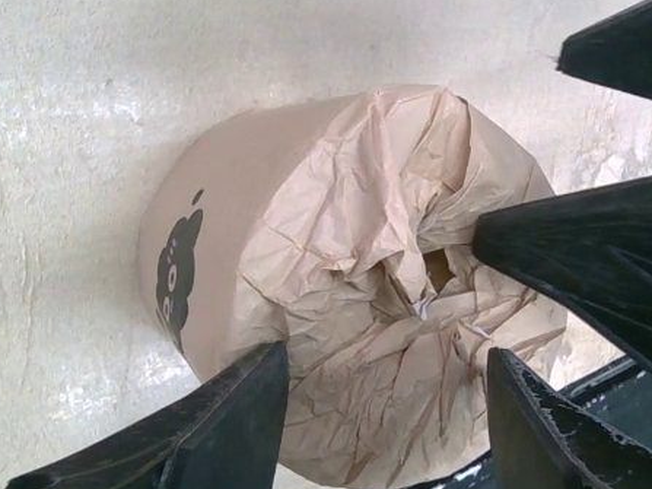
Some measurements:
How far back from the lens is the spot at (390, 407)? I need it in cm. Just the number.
15.2

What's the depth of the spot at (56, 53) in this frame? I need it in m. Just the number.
0.223

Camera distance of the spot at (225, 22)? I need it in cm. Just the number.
24.9

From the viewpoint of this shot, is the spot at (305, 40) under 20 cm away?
Nope.

